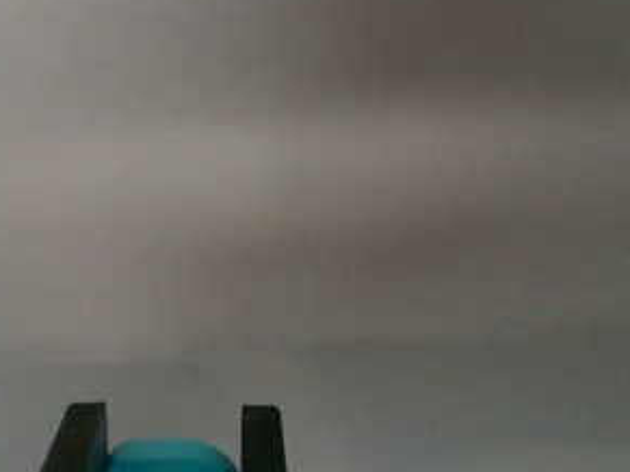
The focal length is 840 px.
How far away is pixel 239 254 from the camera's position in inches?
6.79

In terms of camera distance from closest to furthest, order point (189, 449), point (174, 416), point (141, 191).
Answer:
1. point (189, 449)
2. point (141, 191)
3. point (174, 416)

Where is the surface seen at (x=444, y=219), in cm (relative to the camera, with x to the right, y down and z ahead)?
(2.4, -0.3, 16.5)

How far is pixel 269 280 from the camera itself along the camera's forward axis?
174 mm

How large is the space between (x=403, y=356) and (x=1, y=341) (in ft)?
0.294

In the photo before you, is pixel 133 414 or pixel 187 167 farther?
pixel 133 414

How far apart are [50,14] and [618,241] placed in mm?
116

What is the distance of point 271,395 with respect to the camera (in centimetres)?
18.5

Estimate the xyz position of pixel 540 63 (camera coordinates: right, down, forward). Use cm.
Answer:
(4.0, -3.1, 15.1)

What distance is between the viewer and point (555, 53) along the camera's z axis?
0.492 ft

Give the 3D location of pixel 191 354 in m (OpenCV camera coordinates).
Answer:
(-0.027, 0.025, 0.183)

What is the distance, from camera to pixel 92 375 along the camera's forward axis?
189 millimetres

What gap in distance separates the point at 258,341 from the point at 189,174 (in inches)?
1.54

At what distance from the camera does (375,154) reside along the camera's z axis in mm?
161

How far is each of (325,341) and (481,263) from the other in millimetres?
36

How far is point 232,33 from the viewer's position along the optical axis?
0.154 m

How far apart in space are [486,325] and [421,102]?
0.155 ft

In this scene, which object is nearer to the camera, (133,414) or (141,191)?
(141,191)

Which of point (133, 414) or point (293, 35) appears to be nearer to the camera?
point (293, 35)

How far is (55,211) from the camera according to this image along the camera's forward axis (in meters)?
0.173

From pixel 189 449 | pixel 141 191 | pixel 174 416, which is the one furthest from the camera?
pixel 174 416

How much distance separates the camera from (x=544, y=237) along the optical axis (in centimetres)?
16.4

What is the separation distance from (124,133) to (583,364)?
101mm
